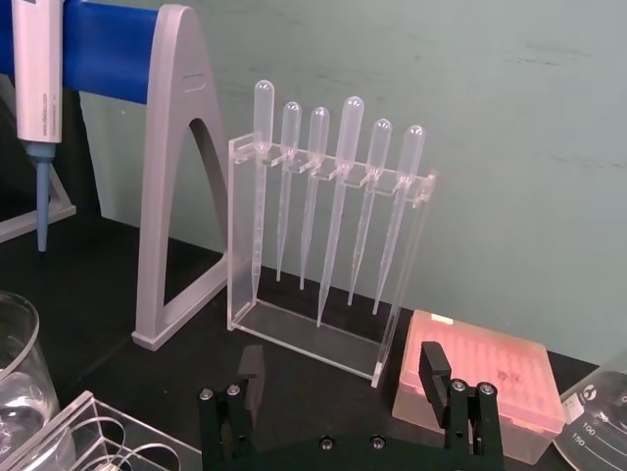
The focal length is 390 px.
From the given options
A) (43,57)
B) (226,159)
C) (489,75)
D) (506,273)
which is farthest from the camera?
(506,273)

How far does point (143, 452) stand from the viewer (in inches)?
9.92

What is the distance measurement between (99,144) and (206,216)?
0.284m

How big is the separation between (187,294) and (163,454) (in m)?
0.176

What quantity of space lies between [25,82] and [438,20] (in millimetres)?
525

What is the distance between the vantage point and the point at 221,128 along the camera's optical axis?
1.159 feet

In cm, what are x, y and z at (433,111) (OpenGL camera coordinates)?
(19.4, 20.0, -61.5)

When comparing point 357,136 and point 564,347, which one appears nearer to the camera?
point 357,136

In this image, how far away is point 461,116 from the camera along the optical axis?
605 mm

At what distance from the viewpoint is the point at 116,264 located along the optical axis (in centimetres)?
45.8

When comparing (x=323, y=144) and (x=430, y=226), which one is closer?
(x=323, y=144)

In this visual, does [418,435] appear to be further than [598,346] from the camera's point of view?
No

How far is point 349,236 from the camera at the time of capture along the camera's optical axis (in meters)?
0.761

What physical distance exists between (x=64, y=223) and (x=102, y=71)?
0.970 feet

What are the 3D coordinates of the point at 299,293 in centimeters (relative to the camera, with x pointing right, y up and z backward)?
(-1.5, -6.6, -44.6)

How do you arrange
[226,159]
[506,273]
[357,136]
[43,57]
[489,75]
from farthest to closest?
[506,273] > [489,75] > [226,159] > [43,57] > [357,136]

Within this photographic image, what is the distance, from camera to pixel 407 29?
0.580m

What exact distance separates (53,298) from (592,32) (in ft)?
2.414

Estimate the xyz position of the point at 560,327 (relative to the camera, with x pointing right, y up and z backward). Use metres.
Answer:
(0.458, -0.168, -0.706)

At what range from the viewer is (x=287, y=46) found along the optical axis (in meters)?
0.645

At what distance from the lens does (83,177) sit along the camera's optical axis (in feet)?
2.735

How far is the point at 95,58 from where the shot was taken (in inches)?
12.07

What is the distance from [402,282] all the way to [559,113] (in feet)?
1.430
